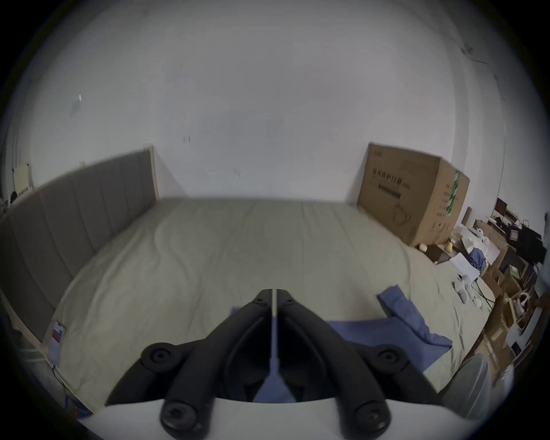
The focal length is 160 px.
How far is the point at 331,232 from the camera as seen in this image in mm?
737

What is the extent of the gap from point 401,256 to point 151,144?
1593 millimetres

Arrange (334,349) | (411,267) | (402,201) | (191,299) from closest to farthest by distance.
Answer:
(334,349) → (191,299) → (411,267) → (402,201)

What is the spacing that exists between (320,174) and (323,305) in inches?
35.53

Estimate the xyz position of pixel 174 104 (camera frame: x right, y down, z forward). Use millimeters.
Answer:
(-643, -742, 729)

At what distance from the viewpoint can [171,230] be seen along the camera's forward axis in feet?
2.039

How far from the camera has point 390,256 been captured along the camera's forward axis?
0.588m

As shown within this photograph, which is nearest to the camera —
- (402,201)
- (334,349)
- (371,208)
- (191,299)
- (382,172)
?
(334,349)

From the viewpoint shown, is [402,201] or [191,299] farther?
[402,201]

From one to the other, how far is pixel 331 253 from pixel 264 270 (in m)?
0.271

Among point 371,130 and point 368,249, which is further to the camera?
point 371,130

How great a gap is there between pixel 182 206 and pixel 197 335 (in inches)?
30.46

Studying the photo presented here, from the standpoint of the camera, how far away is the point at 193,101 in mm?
750

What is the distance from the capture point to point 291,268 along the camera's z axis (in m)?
0.506

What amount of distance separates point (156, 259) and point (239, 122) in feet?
2.822

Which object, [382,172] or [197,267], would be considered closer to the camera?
[197,267]

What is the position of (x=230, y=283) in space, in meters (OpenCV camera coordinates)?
(-0.126, 0.176, 0.424)

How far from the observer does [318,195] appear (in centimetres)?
114.6

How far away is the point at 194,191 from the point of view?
1.021m

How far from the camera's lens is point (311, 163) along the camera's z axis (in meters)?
1.036

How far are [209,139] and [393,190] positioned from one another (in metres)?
1.173

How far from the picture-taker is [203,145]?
896 millimetres

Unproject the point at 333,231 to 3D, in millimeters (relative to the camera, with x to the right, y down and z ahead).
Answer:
(280, 53, 745)
